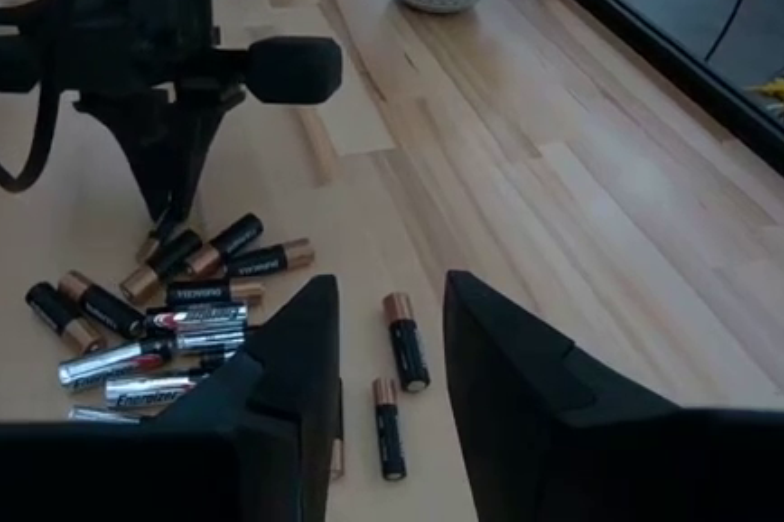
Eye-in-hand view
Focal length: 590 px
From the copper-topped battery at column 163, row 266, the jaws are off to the right as seen in the photo.
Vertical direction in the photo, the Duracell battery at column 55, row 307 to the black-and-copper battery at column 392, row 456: down.
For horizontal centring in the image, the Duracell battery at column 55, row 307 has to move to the right.
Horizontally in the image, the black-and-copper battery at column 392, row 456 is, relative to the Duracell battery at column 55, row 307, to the right.
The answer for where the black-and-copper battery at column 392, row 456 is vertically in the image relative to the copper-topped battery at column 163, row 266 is down.
